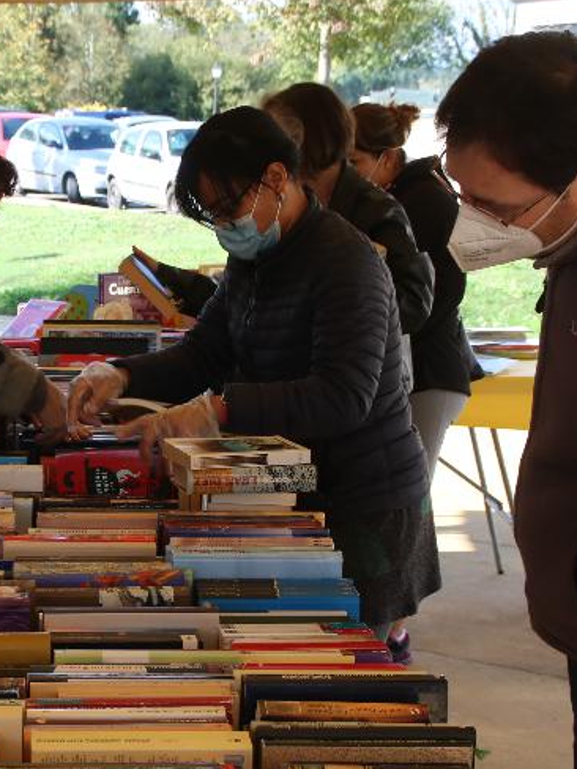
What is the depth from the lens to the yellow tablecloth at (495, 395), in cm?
456.2
